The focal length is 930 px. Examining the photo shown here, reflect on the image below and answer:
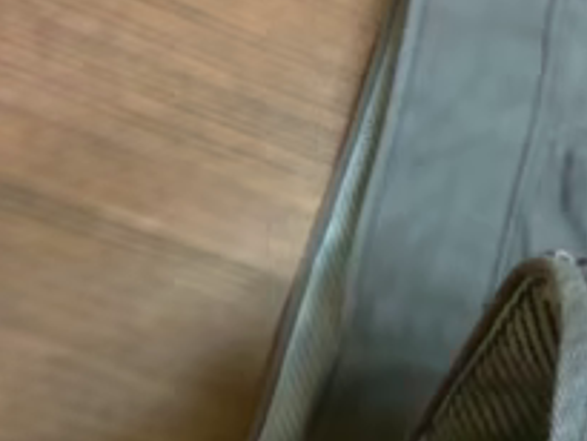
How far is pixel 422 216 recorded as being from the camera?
255 millimetres

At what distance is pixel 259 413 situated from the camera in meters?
0.240

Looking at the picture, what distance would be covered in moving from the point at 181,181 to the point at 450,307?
0.076 m

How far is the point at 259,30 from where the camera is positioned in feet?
0.853

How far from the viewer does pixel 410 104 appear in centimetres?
26.1

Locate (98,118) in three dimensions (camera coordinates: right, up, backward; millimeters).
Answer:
(-45, 24, -250)

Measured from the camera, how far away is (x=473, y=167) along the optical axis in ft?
0.853

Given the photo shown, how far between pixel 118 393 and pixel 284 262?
0.167ft

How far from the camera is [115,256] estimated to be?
244 millimetres

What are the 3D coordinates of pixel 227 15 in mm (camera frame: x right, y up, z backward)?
(-15, 52, -260)

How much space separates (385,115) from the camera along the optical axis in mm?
259

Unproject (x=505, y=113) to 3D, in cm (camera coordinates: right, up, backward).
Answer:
(6.0, 3.1, -26.5)

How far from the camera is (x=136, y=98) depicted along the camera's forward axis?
0.252 metres

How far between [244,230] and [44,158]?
0.048 metres

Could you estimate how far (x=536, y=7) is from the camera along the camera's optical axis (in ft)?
0.893
